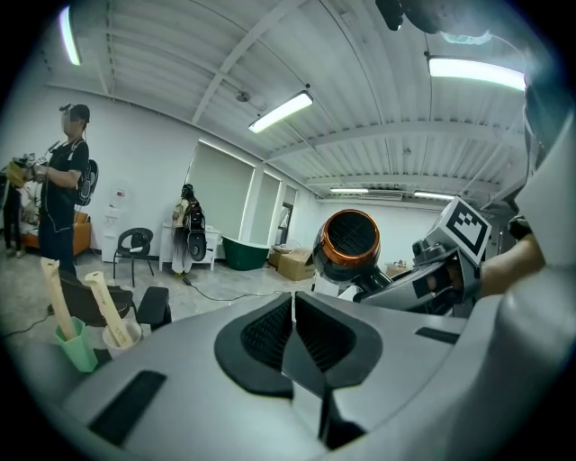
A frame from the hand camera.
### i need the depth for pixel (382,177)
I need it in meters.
2.859

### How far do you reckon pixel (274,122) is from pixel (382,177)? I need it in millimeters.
2785

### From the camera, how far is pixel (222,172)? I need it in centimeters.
277.1

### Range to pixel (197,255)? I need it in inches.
70.6

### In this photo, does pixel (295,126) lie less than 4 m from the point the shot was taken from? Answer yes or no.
Yes

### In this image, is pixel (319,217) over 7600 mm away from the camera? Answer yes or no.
No

